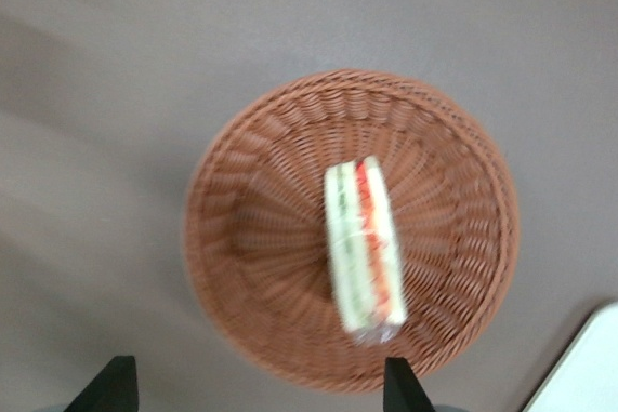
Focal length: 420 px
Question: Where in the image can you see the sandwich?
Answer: (363, 248)

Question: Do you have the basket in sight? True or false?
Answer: true

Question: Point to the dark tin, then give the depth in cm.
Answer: not visible

